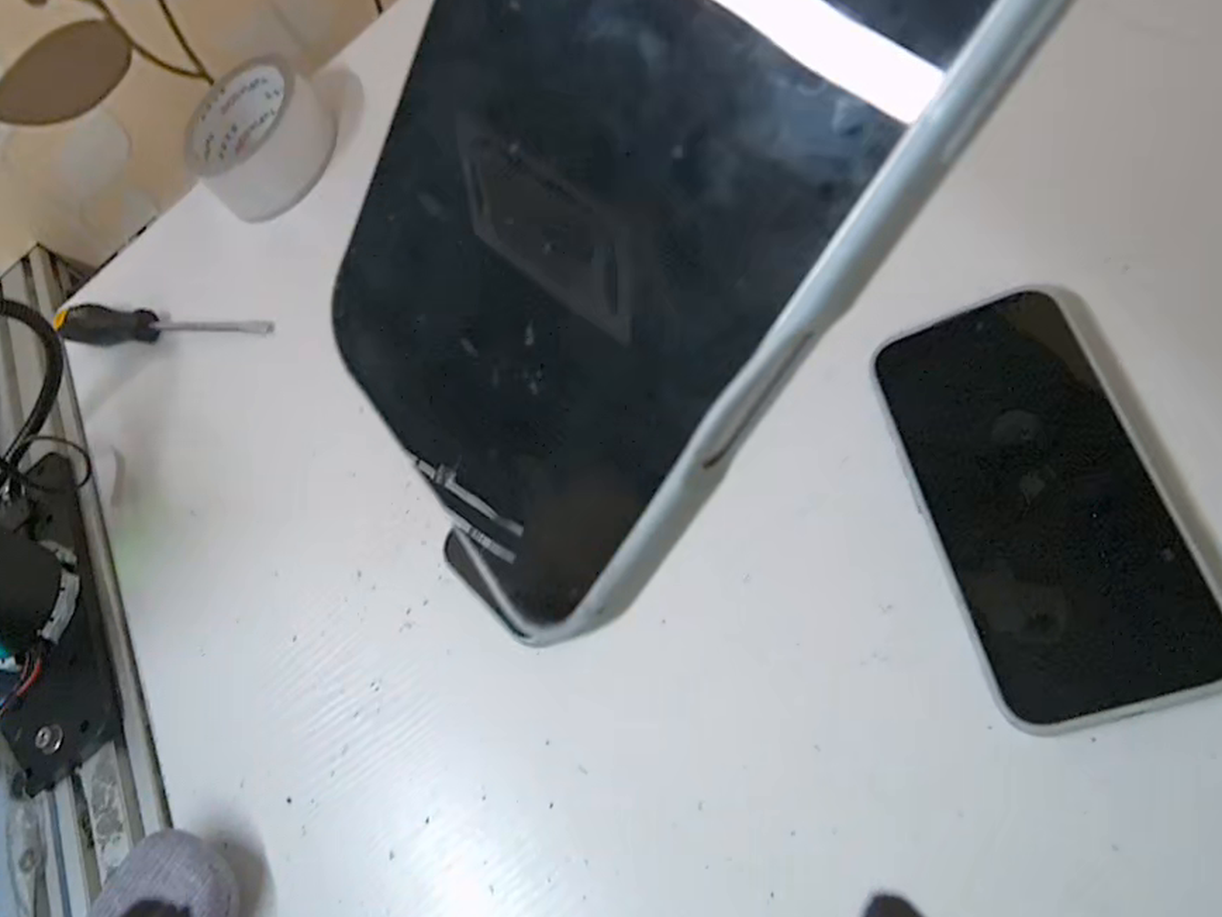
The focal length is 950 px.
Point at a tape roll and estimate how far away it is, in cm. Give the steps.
Position in the image: (258, 130)
Opposite edges: (212, 191), (311, 85)
Apparent size = √((311 − 212)² + (191 − 85)²) = 145 px
True size ≈ 8.9 cm
Depth = focal length × true size ÷ apparent size = 950 × 8.9 ÷ 145 = 58.3 cm
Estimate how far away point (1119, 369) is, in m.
0.352
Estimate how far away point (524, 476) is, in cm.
13.7
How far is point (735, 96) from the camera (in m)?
0.105
